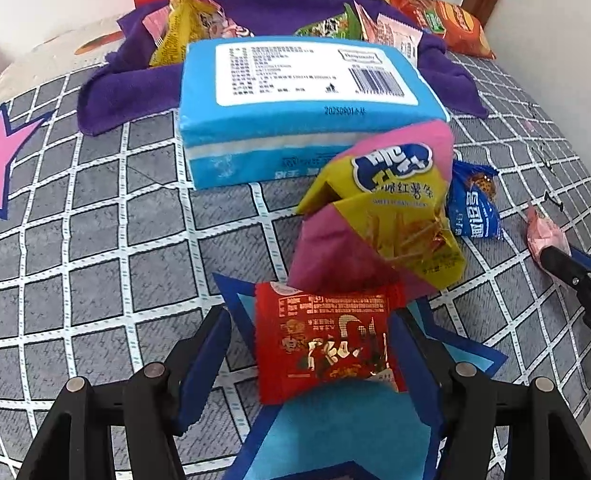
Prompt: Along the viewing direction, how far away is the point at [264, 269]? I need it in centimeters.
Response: 15.1 centimeters

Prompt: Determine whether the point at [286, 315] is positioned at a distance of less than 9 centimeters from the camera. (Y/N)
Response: N

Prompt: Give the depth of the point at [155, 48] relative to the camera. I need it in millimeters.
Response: 219 millimeters

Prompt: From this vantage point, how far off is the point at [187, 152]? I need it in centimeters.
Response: 13.6 centimeters

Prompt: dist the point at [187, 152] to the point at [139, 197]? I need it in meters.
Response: 0.050 meters

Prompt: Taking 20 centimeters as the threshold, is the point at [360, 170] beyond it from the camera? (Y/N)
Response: N

